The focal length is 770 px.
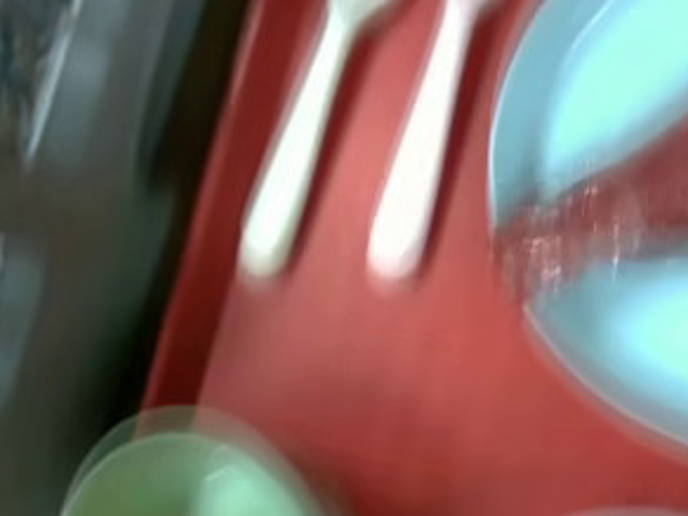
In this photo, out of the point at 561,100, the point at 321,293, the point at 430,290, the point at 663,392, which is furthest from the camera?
the point at 321,293

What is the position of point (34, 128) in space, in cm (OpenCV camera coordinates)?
(-10.5, -4.4, 28.4)

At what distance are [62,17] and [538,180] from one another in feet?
0.563

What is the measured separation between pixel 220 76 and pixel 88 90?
58 mm

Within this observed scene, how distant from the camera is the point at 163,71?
315mm

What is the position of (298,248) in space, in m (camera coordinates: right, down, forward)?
(-0.017, -0.003, 0.307)

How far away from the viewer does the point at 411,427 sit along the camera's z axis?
0.279m

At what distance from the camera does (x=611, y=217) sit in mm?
233

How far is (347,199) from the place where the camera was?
0.299m

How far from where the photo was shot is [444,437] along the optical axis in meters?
0.273

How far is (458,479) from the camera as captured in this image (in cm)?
26.9

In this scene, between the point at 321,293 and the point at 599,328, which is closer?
the point at 599,328

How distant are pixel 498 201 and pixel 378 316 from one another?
0.215ft

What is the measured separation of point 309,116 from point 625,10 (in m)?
0.121

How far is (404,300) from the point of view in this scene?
28.5 cm

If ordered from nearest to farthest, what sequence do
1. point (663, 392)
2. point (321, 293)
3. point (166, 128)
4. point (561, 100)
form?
point (663, 392) < point (561, 100) < point (321, 293) < point (166, 128)

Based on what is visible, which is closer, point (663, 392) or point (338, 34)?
point (663, 392)

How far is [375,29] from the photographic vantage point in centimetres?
30.0

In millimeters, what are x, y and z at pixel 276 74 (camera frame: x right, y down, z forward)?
(-25, -72, 313)

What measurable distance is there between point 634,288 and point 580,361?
0.031 m

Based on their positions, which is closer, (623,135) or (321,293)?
(623,135)

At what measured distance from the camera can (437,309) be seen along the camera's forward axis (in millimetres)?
279

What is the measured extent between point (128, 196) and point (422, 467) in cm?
15.7
